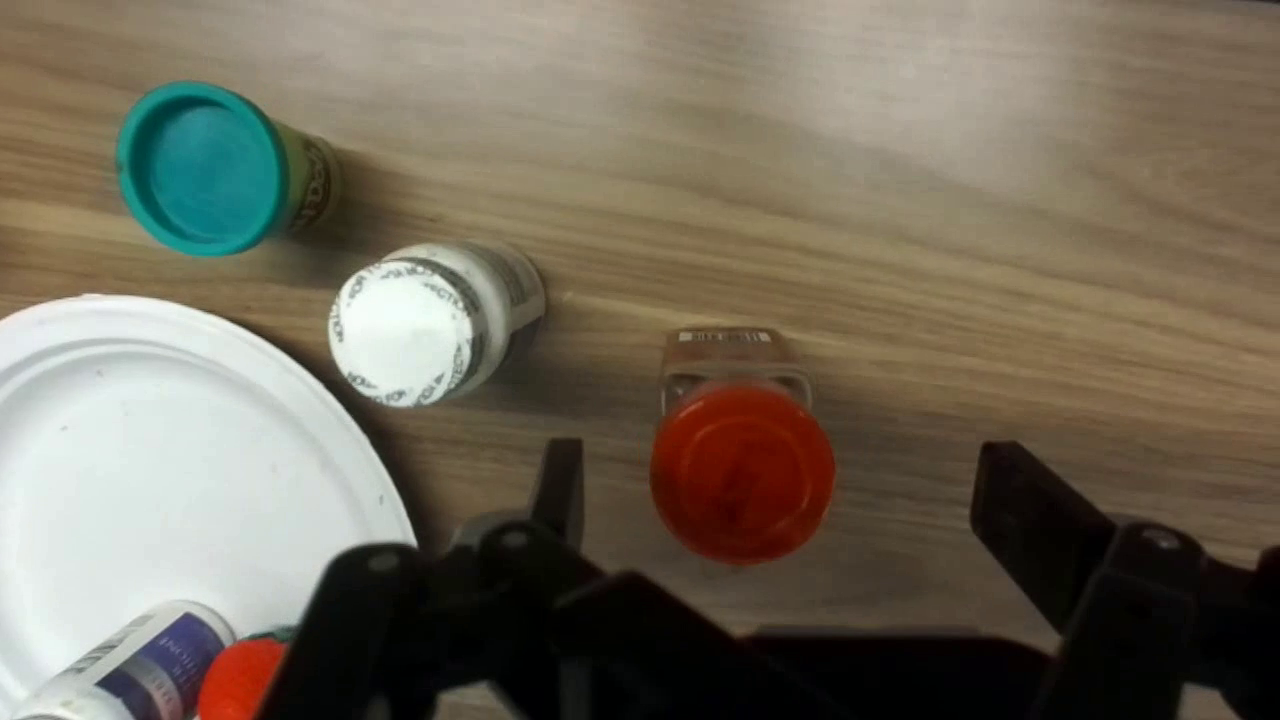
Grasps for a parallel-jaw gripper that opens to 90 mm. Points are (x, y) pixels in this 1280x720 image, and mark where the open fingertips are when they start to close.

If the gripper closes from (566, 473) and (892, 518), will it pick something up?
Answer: Yes

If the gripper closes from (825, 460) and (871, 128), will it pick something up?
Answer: No

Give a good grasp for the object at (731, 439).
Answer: [[614, 439], [856, 442]]

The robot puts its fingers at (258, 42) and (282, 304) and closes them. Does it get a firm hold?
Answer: Yes

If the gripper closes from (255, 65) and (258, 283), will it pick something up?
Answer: Yes

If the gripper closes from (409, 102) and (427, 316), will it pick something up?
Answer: No

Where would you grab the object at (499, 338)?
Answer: [[399, 211], [484, 414]]

